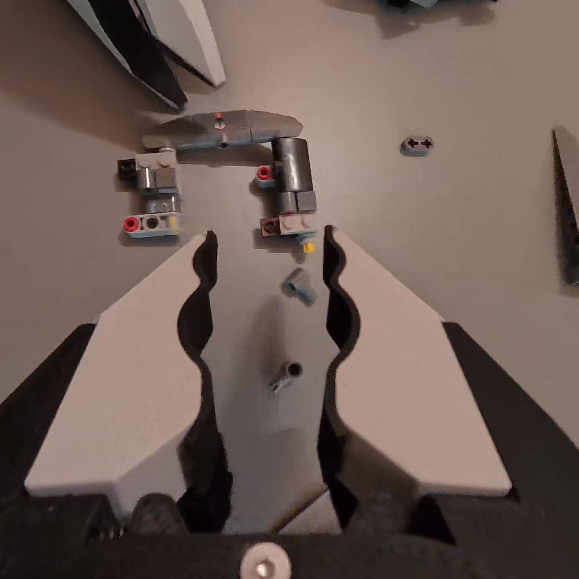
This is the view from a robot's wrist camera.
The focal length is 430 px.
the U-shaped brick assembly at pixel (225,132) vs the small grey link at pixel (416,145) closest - the U-shaped brick assembly
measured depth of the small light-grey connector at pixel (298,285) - 18.2 centimeters
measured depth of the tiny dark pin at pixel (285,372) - 17.5 centimeters
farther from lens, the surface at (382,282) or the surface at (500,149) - the surface at (500,149)
